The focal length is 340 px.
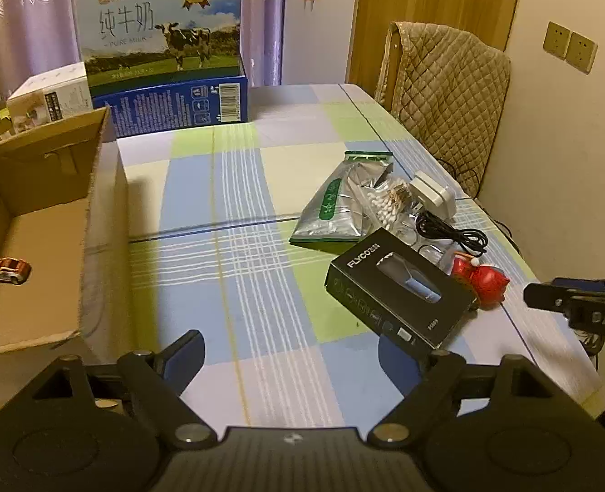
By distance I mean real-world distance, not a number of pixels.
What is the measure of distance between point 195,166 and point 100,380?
448 mm

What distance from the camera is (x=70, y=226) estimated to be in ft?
1.240

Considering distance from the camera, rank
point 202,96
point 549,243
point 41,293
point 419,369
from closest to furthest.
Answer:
1. point 419,369
2. point 41,293
3. point 202,96
4. point 549,243

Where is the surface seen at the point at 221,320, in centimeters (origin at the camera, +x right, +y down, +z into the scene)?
(-7.8, 7.1, 31.4)

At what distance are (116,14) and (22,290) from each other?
0.431m

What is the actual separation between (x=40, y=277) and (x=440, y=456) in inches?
17.01

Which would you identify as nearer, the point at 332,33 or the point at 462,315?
the point at 462,315

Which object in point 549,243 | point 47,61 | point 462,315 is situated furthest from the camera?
point 47,61

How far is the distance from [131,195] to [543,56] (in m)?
1.032

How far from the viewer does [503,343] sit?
0.307 meters

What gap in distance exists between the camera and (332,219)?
385mm

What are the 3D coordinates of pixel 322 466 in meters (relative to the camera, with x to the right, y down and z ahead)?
(0.004, 0.039, 0.051)

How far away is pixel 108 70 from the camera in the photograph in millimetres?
447

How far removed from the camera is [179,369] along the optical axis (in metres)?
0.112

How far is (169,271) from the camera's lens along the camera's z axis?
34.9 centimetres

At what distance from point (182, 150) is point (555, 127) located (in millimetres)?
909

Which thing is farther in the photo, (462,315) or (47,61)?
(47,61)

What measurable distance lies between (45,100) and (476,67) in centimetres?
101.6

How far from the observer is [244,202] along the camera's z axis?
1.428ft

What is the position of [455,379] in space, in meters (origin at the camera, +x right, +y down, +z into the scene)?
(0.041, 0.035, 0.079)

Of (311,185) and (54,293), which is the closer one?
(54,293)

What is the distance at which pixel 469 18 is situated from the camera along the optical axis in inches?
26.94

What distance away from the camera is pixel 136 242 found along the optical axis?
0.374 m
